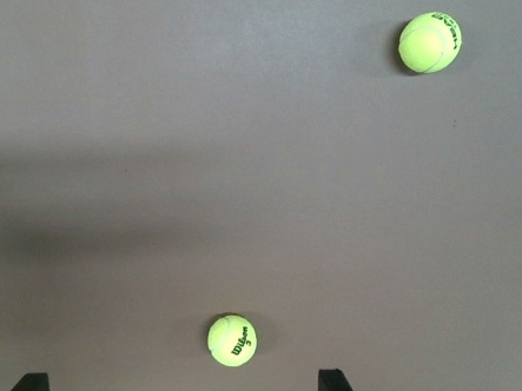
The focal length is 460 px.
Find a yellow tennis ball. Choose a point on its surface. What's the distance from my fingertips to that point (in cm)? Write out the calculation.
Where the fingertips would meet: pixel (184, 377), depth: about 16.4 cm
Yellow tennis ball: pixel (430, 38), depth: about 50.9 cm
Forward = object depth - fingertip depth = 50.9 - 16.4 = 34.5 cm
Right of the fingertips: about 25.3 cm
Down from the fingertips: about -25.5 cm
Total distance = sqrt(forward^2 + right^2 + down^2) = sqrt(34.5^2 + 25.3^2 + (-25.5)^2) = 49.8 cm
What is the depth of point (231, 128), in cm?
58.9
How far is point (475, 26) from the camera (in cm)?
55.6
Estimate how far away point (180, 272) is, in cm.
64.4
